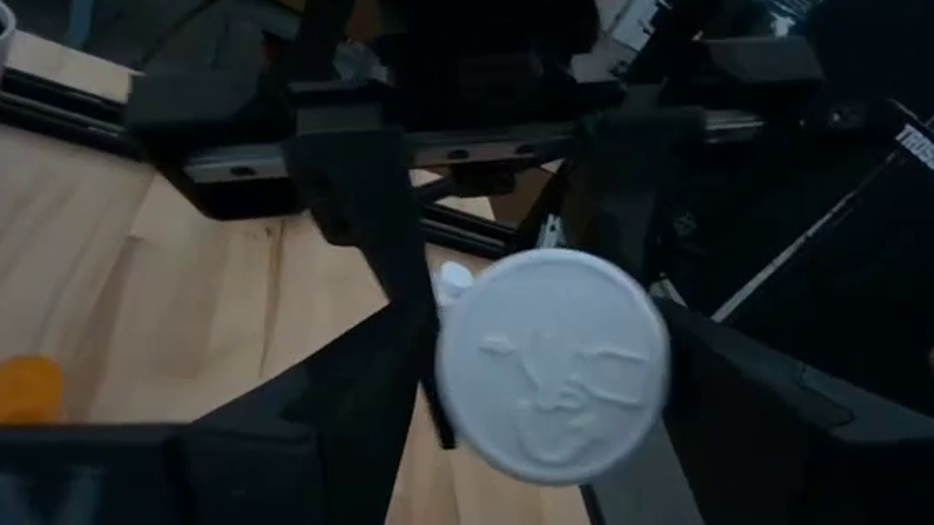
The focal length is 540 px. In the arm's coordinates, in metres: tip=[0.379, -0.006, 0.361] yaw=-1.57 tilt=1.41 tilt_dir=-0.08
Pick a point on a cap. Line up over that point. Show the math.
Cap: pixel (550, 359)
Going straight down, the gripper lands at: (540, 324)
Gap right in the image ≈ 0.001 m
Gap up in the image ≈ -0.012 m
Image right, in the arm's axes = (cos(yaw), sin(yaw)) = (cos(-1.57), sin(-1.57)) = (0.001, -1.000)
Image up, in the arm's axes = (-sin(yaw), cos(yaw)) = (1.000, 0.001)
Move = gap right × image right + gap up × image up = 0.001 × (0.001, -1.000) + (-0.012) × (1.000, 0.001) = (-0.012, -0.001) m
New position = tip + move = (0.379, -0.006) + (-0.012, -0.001) = (0.367, -0.007) m
Distance to move = √((-0.012)² + (-0.001)²) = 0.012 m
Already lined up (within 0.02 m)? 0.012 < 0.02, so yes
